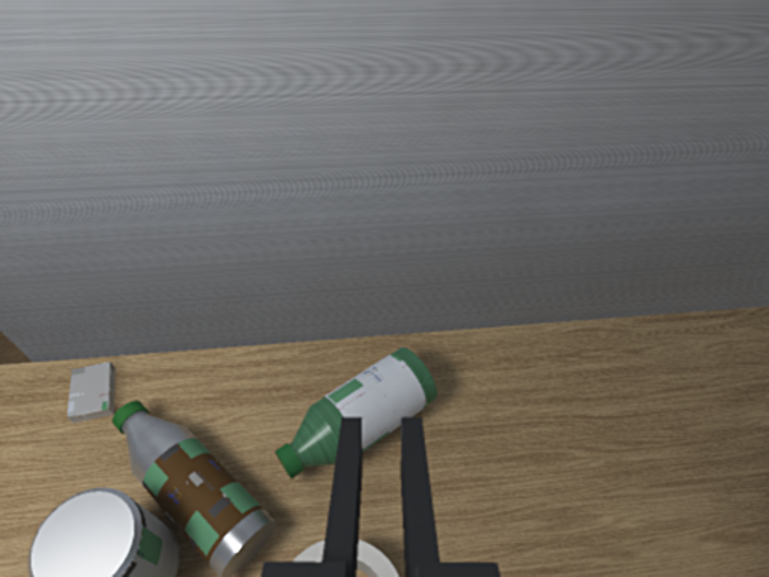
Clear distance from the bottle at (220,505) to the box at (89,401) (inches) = 1
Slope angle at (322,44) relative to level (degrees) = 90
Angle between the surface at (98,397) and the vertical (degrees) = 90
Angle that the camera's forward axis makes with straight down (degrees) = 37
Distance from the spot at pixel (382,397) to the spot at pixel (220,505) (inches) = 7
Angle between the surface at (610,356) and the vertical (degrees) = 90
